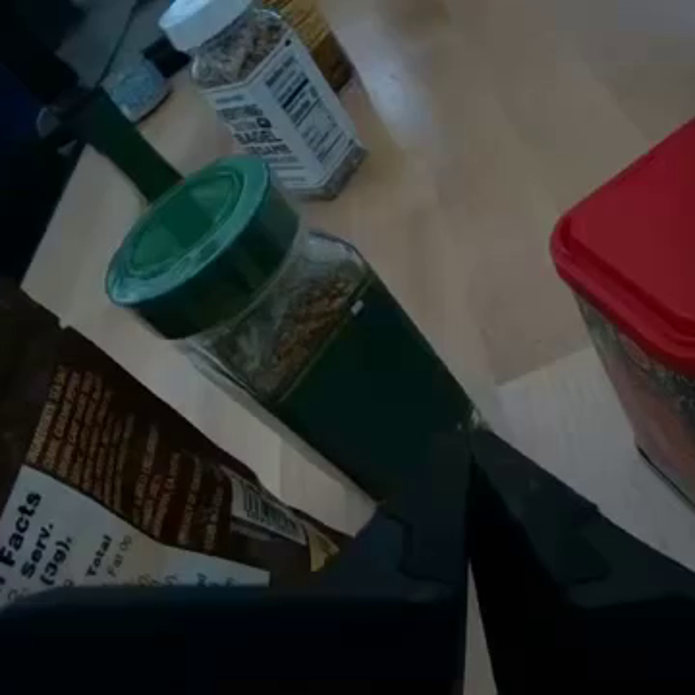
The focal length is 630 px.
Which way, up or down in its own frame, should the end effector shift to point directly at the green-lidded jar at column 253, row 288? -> The gripper should go up.
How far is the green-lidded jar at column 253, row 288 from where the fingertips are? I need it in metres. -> Close to 0.056 m.
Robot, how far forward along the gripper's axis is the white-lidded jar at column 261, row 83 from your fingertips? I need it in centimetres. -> 21.6 cm ahead.
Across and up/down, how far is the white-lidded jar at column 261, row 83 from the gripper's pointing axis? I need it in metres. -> It's 0.078 m left and 0.069 m up in the gripper's frame.
